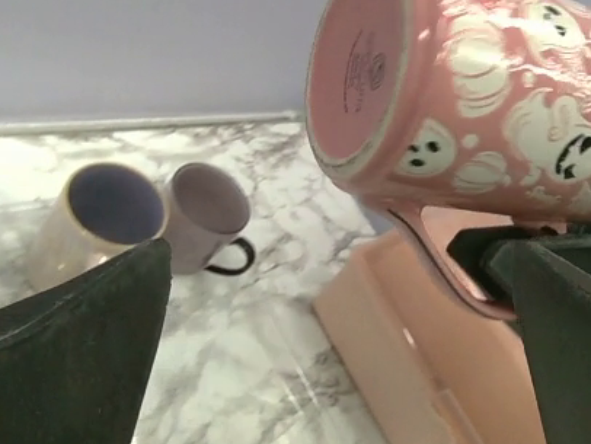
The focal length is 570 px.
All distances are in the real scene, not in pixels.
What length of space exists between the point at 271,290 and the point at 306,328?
62 millimetres

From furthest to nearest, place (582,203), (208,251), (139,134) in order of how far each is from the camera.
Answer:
(139,134) → (208,251) → (582,203)

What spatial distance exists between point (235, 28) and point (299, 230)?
27.8 centimetres

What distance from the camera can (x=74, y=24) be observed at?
557 millimetres

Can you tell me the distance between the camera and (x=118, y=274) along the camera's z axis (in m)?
0.125

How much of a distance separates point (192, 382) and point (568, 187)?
18.44 inches

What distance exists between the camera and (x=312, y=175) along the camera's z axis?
0.880 m

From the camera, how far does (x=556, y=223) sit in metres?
0.215

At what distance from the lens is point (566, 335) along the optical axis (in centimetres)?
10.5

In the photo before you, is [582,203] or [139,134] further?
[139,134]

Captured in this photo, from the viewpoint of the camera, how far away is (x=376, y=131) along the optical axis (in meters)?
0.163

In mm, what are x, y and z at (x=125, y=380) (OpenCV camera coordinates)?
(-35, 33, 129)

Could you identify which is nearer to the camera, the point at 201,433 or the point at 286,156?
the point at 201,433

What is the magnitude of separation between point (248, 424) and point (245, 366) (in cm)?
6.0

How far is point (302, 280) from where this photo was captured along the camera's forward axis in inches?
29.23

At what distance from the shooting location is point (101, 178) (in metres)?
0.509

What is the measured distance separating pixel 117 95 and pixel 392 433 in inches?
19.78

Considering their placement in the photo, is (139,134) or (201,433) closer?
(201,433)

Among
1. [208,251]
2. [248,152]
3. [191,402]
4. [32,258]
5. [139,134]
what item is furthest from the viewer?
[248,152]

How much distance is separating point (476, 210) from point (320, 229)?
627 mm

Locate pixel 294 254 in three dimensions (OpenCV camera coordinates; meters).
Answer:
(0.001, 0.041, 0.762)

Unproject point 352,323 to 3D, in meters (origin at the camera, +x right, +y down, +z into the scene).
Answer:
(0.068, 0.117, 0.665)

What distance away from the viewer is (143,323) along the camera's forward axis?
0.137 m
